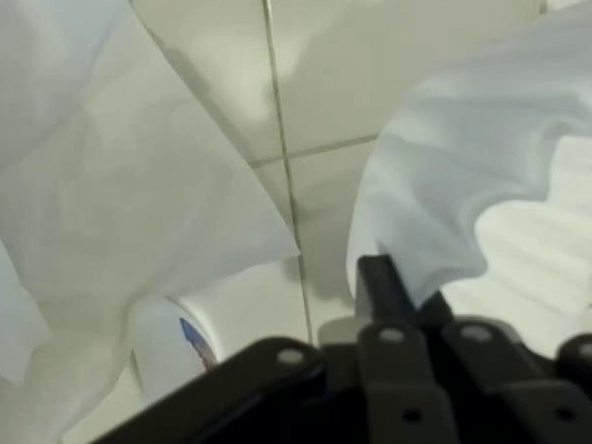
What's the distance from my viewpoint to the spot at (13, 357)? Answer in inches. Seen from the camera, the spot at (13, 357) lies at a depth of 10.2 in.
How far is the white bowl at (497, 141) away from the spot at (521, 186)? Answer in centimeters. distance from the white bowl at (497, 141) to the spot at (521, 186) is roughly 1.1 cm
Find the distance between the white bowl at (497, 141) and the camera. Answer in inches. The camera sees the white bowl at (497, 141) at a depth of 6.0 in.
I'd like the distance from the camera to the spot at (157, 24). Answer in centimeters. The spot at (157, 24) lies at roughly 24.3 cm from the camera.
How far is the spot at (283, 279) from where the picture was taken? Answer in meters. The spot at (283, 279) sits 0.299 m from the camera.
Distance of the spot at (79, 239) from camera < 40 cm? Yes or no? Yes.
